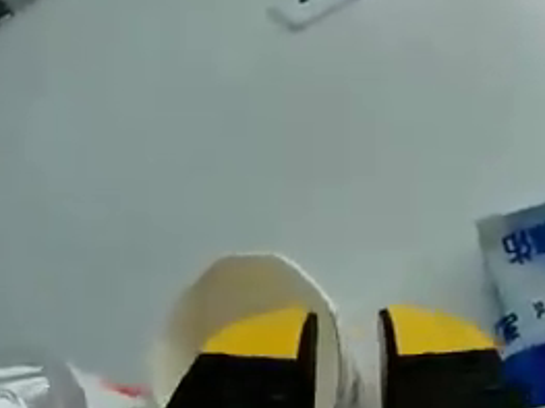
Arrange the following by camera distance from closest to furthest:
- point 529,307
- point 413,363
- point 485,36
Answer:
point 413,363 → point 529,307 → point 485,36

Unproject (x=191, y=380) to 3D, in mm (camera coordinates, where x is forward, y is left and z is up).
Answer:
(87, 18, -38)

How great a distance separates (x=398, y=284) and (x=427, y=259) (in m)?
0.019

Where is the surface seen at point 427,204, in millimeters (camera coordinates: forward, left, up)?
(223, -82, -1)

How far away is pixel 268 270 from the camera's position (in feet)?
0.479

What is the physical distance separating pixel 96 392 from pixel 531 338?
0.496ft

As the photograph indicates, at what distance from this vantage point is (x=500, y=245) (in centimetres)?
18.2

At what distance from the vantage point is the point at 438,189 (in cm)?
22.5

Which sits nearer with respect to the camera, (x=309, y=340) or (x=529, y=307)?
(x=309, y=340)

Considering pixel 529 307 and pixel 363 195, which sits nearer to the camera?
pixel 529 307

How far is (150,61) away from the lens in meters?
0.400

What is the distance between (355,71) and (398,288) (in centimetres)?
16.4

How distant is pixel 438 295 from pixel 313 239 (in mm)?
73

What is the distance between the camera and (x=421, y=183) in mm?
230

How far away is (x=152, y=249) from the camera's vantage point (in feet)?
0.890

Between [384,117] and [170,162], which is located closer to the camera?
[384,117]

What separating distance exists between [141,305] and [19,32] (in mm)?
632

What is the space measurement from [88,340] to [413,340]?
0.229 m

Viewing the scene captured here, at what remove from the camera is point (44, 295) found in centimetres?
28.2

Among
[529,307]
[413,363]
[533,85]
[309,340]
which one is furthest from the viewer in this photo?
[533,85]

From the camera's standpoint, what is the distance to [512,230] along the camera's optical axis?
18.0 cm

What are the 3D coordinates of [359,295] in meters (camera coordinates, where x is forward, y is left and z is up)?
(0.210, -0.041, -0.046)

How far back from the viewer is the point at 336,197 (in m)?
0.246
